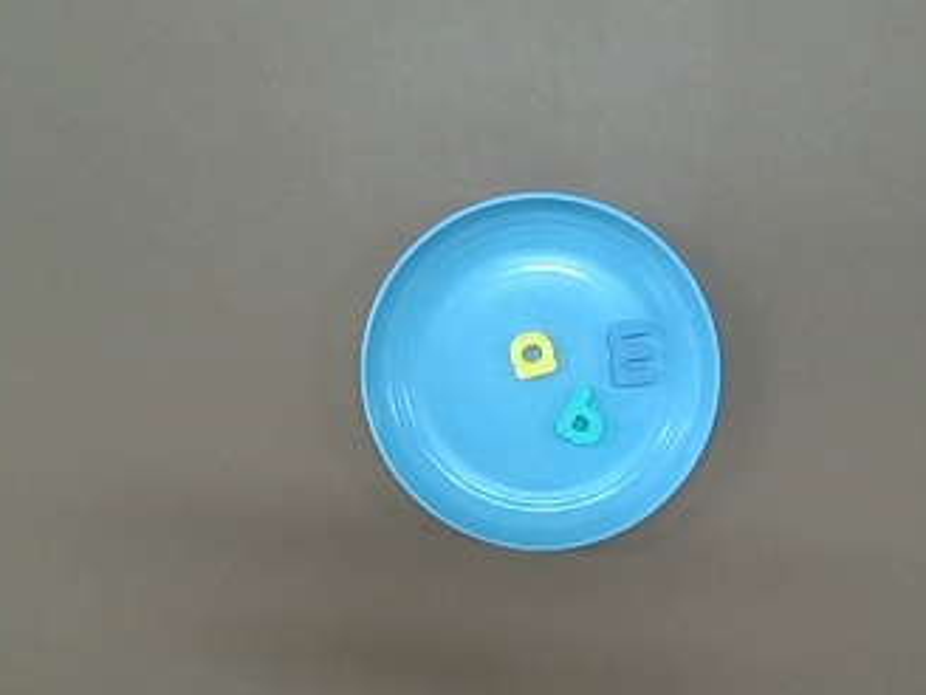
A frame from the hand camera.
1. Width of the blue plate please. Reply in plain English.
To fit around the blue plate, the fingers should spread 19.8 cm.
